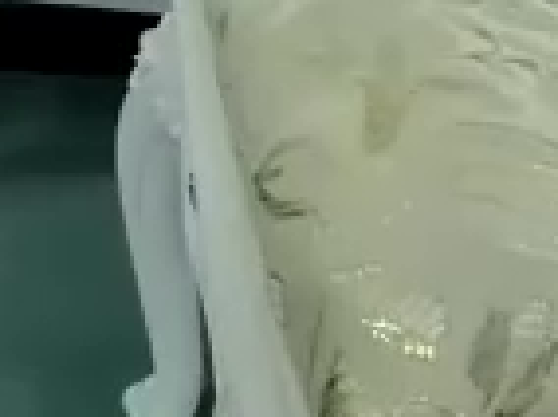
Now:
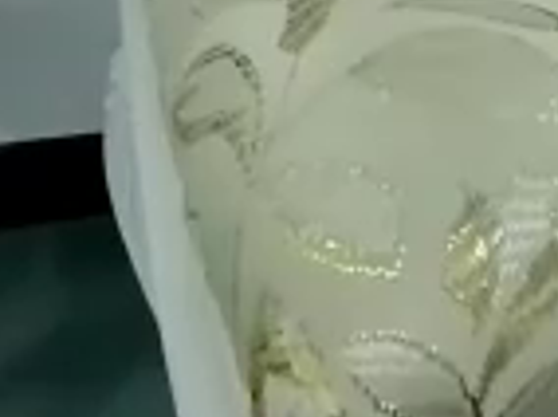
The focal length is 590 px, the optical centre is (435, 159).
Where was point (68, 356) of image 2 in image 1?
[51, 159]
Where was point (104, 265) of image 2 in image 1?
[93, 109]
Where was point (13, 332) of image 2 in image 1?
[14, 137]
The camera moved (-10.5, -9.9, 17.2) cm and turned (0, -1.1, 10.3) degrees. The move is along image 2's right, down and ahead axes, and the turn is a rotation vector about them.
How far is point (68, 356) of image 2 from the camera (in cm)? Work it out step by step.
In image 1: (51, 159)
Lens distortion: too large to triangulate
Depth by eye ≈ 47.5 cm
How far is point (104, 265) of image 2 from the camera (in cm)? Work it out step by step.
In image 1: (93, 109)
Lens distortion: too large to triangulate
Depth by eye ≈ 58.1 cm
